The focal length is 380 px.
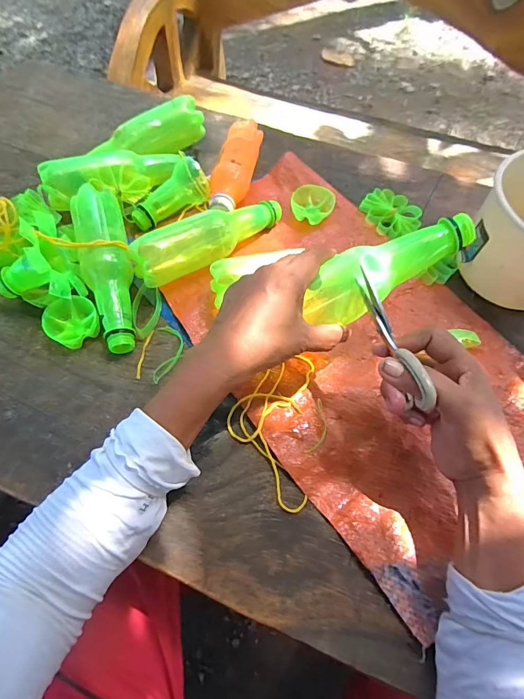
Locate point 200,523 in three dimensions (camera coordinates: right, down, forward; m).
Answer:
(-0.056, 0.156, 0.322)

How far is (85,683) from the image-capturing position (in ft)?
1.200

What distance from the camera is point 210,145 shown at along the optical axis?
1.963 ft

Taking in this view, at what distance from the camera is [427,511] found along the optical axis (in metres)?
0.338

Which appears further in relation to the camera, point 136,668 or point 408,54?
point 408,54

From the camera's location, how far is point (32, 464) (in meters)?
0.339

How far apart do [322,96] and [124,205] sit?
191.5 centimetres

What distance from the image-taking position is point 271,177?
0.559 metres

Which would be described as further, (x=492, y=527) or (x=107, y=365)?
(x=107, y=365)

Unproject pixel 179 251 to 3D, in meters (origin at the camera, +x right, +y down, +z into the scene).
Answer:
(-0.095, -0.108, 0.441)

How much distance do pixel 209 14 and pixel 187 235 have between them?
44.37 inches

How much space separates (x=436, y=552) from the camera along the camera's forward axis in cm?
31.9

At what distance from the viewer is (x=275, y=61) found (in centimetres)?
218.7

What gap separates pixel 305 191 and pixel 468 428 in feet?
1.230

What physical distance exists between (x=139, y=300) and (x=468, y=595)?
0.410 meters

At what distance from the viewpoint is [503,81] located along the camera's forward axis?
2.179 metres

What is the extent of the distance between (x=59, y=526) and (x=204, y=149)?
0.540 meters

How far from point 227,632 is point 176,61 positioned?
5.001 feet

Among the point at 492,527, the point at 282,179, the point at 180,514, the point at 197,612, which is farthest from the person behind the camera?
the point at 197,612

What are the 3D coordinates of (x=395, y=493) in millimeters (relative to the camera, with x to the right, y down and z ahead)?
(122, 134, 345)

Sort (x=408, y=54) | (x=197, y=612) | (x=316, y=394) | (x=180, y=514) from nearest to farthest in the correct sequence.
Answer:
(x=180, y=514), (x=316, y=394), (x=197, y=612), (x=408, y=54)

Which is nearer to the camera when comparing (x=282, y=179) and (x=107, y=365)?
(x=107, y=365)

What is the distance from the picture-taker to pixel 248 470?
1.148ft
